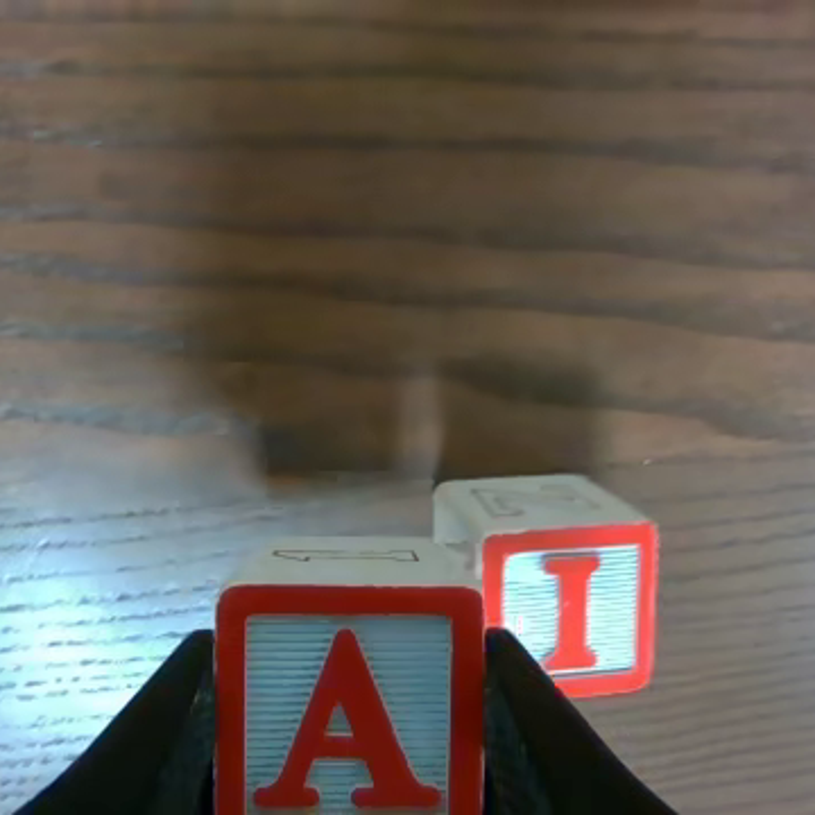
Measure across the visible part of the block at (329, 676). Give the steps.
Actual span ~ 2.9 cm
Opposite edges: (216, 676), (481, 676)
Span in the image = 481 - 216 = 265 px
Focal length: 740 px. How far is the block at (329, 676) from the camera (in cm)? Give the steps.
Depth = focal length * actual span / span in the image = 740 * 2.9 / 265 = 8.1 cm
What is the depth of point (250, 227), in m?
0.131
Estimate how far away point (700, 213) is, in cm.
14.1
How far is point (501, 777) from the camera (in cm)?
7.6
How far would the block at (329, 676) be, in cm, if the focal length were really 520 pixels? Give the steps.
Depth = focal length * actual span / span in the image = 520 * 2.9 / 265 = 5.7 cm
